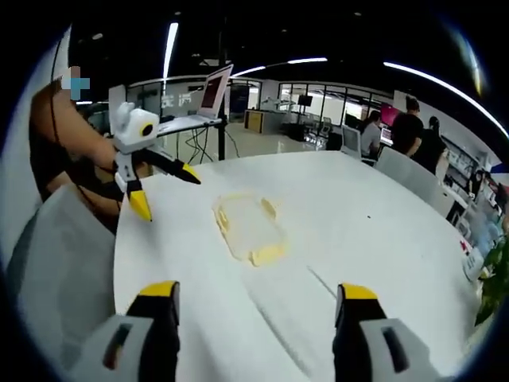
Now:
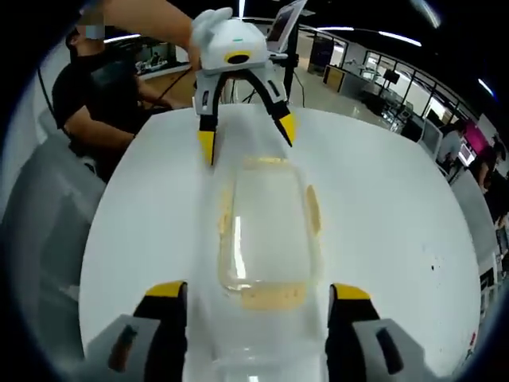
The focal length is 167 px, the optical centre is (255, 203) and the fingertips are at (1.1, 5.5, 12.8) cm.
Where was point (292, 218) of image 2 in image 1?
[258, 217]
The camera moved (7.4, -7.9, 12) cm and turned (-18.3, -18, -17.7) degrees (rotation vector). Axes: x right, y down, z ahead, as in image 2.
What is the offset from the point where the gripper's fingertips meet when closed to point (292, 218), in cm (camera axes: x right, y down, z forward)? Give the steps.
Same point in image 1: (258, 217)
Lens distortion: small
Without the rotation = (258, 217) rotated by (18.3, 18, 17.7) degrees = (317, 172)
Disparity in y = 172 - 218 = -46 px
Pixels from centre = 172 - 203 = -31 px
Depth = (focal length · move down - pixels from centre · move ahead) / disparity = (167 · (-7.9) - (-31) · 12) / (-46) = (-1319.3 - (-372)) / (-46) = -947.3 / (-46) = 20.6 cm
Right of the camera = (x - centre x) · depth / focal length = (292 - 255) · 20.6 / 167 = 4.6 cm
Down from the camera = (y - centre y) · depth / focal length = (218 - 203) · 20.6 / 167 = 1.9 cm
From the fingertips = (right, down, depth) - fingertips = (4.6, 1.9, 20.6) - (1.1, 5.5, 12.8) = (3.5, -3.6, 7.8) cm
Between the fingers? no
